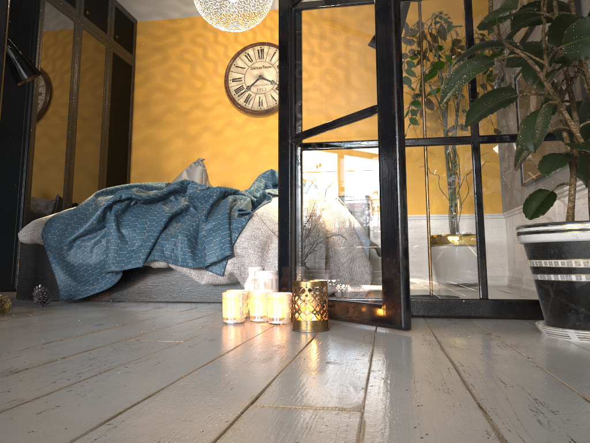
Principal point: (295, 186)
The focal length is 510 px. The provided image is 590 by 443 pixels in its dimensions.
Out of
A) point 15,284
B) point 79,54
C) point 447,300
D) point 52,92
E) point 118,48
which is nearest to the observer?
point 447,300

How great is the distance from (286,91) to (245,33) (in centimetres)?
324

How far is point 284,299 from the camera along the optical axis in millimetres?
1596

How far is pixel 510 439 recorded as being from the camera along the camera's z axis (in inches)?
22.6

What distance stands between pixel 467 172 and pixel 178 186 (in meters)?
1.54

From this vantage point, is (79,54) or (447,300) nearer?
(447,300)

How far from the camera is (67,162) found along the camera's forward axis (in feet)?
13.1

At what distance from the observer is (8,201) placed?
3533 millimetres

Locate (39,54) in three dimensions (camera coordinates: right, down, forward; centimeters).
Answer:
(-185, -96, 369)

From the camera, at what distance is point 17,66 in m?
2.79

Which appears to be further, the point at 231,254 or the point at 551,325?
the point at 231,254

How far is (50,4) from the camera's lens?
12.6 ft

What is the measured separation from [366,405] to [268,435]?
174 mm

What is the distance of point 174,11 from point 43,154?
2201 mm

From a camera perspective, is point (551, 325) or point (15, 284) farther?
point (15, 284)

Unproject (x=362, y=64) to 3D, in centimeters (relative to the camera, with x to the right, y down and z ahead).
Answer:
(22, -39, 164)

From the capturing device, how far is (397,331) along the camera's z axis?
1440 mm

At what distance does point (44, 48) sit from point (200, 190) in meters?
1.97

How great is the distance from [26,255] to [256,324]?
5.43 feet

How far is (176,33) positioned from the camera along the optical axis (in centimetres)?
513

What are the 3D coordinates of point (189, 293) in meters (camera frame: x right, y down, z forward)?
(-0.52, 0.52, 2.49)

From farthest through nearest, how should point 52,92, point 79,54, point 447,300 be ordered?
point 79,54, point 52,92, point 447,300

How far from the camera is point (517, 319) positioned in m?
1.76
